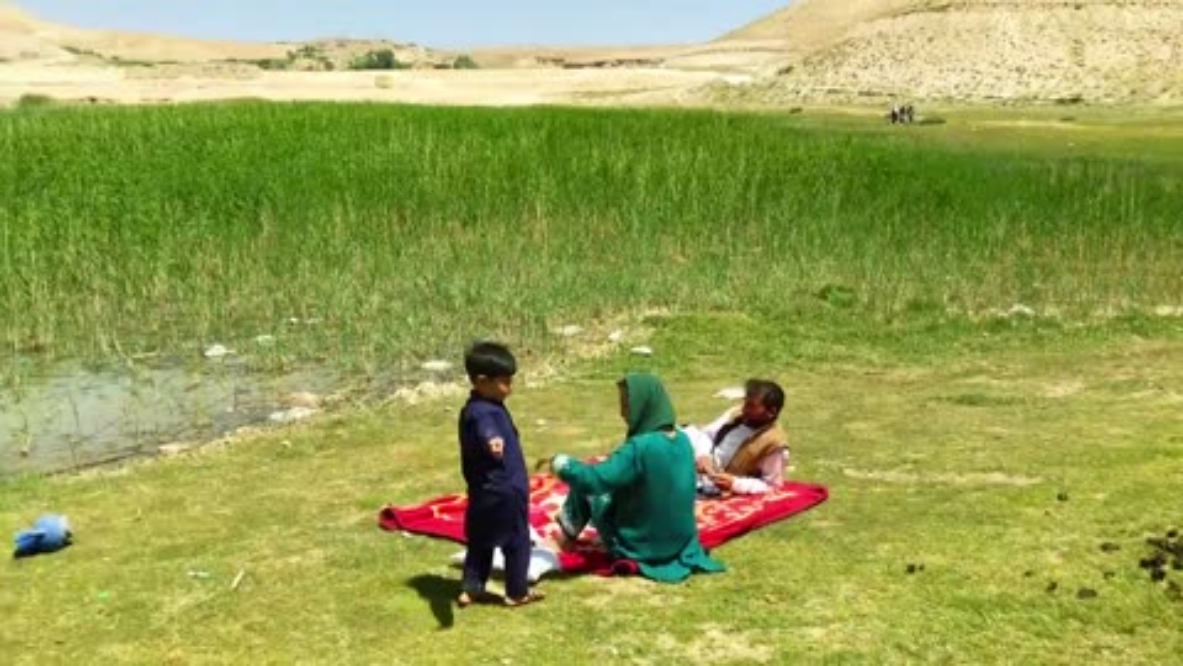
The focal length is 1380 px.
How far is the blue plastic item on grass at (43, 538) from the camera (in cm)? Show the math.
Edges: (14, 542), (72, 531)
Real size ≈ 29.4 cm
Size in pixels = √((72 - 14)² + (542 - 531)²) = 59 px
Distance from the camera = focal length × real size / size in pixels = 1380 × 29.4 / 59 = 687.7 cm
